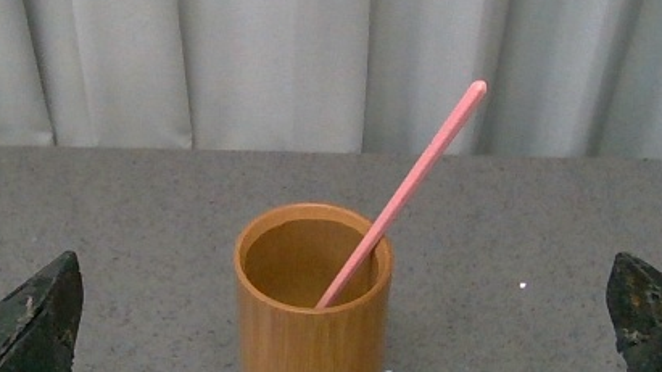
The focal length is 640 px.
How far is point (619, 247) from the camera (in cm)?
51.8
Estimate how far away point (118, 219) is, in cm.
54.7
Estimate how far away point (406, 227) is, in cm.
53.8
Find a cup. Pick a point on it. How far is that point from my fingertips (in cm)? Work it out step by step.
Where the fingertips would meet: pixel (330, 269), depth: about 10.0 cm
Cup: pixel (313, 363), depth: about 31.2 cm
Ahead = object depth - fingertip depth = 31.2 - 10.0 = 21.2 cm
Right of the fingertips: about 0.8 cm
Down from the fingertips: about 9.3 cm
Straight-line distance = sqrt(ahead^2 + right^2 + down^2) = sqrt(21.2^2 + 0.8^2 + 9.3^2) = 23.2 cm
